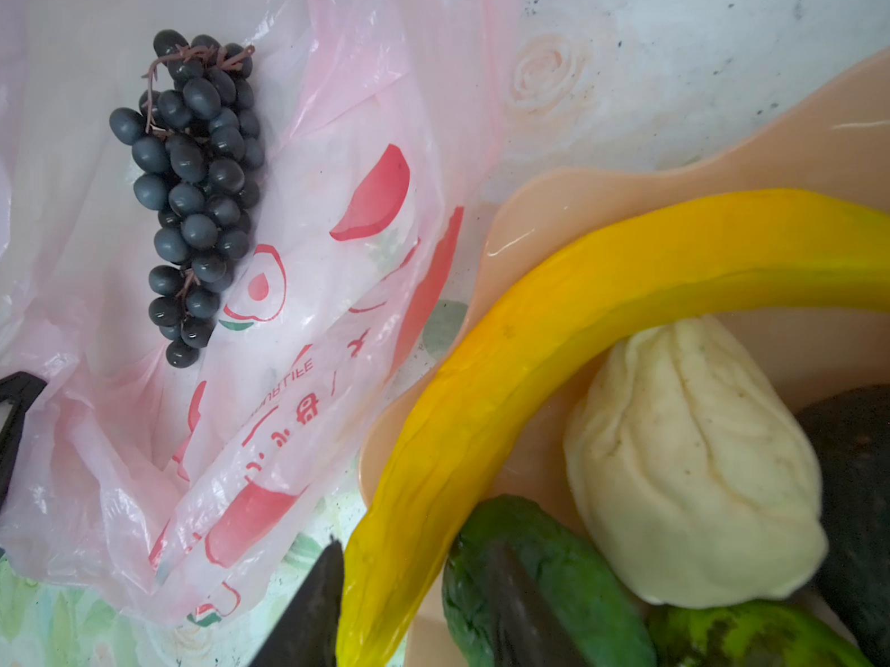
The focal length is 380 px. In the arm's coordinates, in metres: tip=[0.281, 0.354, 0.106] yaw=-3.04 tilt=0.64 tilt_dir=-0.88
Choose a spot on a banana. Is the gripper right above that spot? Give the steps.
Banana: pixel (616, 295)
Going straight down, the gripper lands at: (492, 470)
Gap right in the picture ≈ 0.048 m
Gap up in the picture ≈ 0.064 m
Picture right, in the arm's axes = (cos(yaw), sin(yaw)) = (cos(-3.04), sin(-3.04)) = (-0.995, -0.101)
Picture up, in the arm's axes = (-sin(yaw), cos(yaw)) = (0.101, -0.995)
Move = gap right × picture right + gap up × picture up = 0.048 × (-0.995, -0.101) + 0.064 × (0.101, -0.995) = (-0.041, -0.069) m
Target = tip + move = (0.281, 0.354) + (-0.041, -0.069) = (0.240, 0.285) m
Distance to move = √((-0.041)² + (-0.069)²) = 0.080 m
Lined up (within 0.02 m)? 0.080 ≥ 0.02, so no
